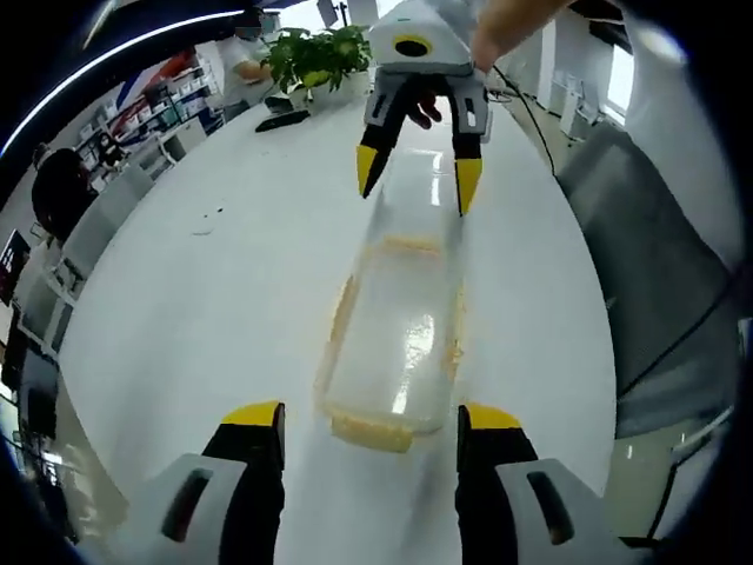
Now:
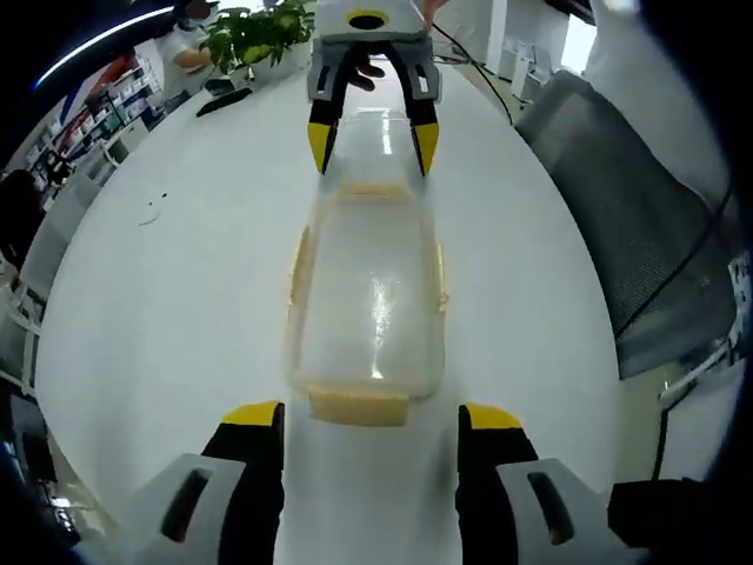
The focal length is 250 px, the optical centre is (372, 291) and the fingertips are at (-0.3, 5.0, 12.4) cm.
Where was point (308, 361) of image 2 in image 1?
[336, 390]
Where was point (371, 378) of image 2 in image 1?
[385, 411]
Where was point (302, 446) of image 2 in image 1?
[319, 459]
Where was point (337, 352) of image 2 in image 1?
[361, 385]
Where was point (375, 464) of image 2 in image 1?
[377, 482]
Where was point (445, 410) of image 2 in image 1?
[445, 445]
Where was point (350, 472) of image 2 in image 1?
[355, 486]
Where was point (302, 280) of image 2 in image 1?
[341, 323]
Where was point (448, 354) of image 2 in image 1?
[454, 400]
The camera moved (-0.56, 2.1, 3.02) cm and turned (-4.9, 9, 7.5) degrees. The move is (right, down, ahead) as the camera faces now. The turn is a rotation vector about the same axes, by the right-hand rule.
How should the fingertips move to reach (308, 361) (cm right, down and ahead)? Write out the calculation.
Match in image 1: (336, 390)
Lens distortion: too large to triangulate
Estimated depth ≈ 16.6 cm
Right of the camera ≈ -4.5 cm
Down from the camera ≈ 4.9 cm
From the fingertips = (right, down, depth) - fingertips = (-4.5, 4.9, 16.6) - (-0.3, 5.0, 12.4) = (-4.2, -0.1, 4.2) cm
Is that point where the fingertips would close? no
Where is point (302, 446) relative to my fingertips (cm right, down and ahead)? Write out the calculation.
Match in image 1: (319, 459)
Lens distortion: too large to triangulate
Estimated depth ≈ 14.0 cm
Right of the camera ≈ -4.7 cm
Down from the camera ≈ 10.4 cm
From the fingertips = (right, down, depth) - fingertips = (-4.7, 10.4, 14.0) - (-0.3, 5.0, 12.4) = (-4.4, 5.4, 1.6) cm
Is that point where the fingertips would close? no
